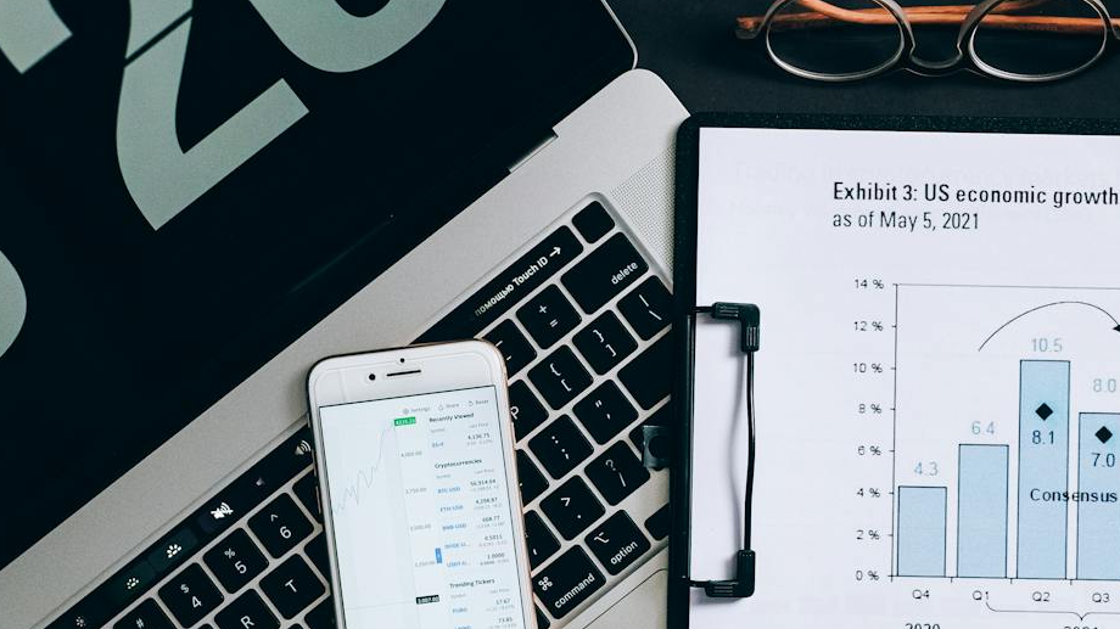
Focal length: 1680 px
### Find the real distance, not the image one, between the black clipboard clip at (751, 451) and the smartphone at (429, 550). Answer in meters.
Approximately 0.113 meters

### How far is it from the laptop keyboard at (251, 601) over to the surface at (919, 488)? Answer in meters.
Approximately 0.230 meters

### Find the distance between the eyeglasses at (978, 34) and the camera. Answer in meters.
Approximately 0.583 meters

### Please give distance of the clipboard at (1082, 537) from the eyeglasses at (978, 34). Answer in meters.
Approximately 0.178 meters

